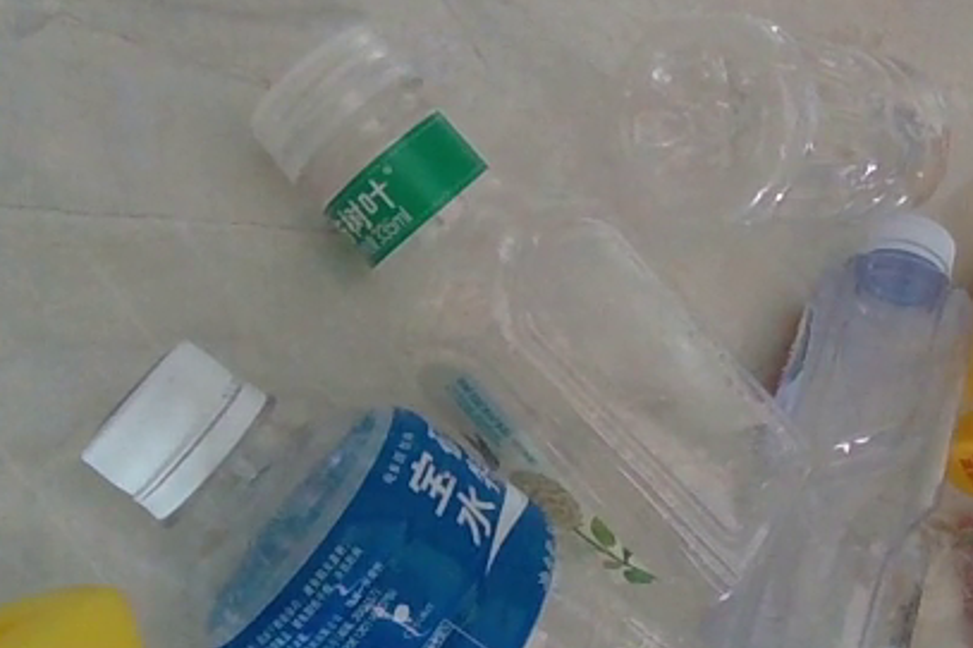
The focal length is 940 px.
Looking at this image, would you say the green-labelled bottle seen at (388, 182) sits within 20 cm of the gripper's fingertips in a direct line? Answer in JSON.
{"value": true}

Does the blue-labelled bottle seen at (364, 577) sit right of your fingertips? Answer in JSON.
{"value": false}

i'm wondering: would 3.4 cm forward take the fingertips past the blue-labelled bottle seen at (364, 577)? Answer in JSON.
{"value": false}

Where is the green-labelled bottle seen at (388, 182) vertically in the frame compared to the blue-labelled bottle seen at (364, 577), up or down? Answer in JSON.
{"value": "up"}

